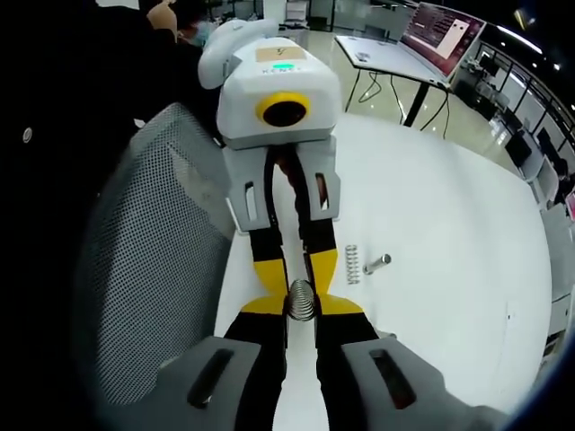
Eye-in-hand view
- Please tell me the depth of the pin seen at <377, 263> as seen from the camera. Measure in inches. Just the number.
= 7.7
- What's the distance between the pin seen at <377, 263> and pixel <309, 358> (inches)? Just the number.
= 5.6
- how about pixel <299, 65>, is it farther than 4 inches from the camera
= nope
- Pixel <212, 292> is how far from pixel <412, 312> (inches)? Just the number.
= 11.4
- distance from camera to pixel <144, 285> (inches)? Just the number.
= 5.8
- From this vantage point, how far off is pixel <412, 312> (inches)? Just the number.
= 7.8
- Distance from camera to pixel <212, 292>: does it exceed 24 inches?
= nope
- What is the depth value of pixel <379, 250> (inches)? Just the number.
= 9.7
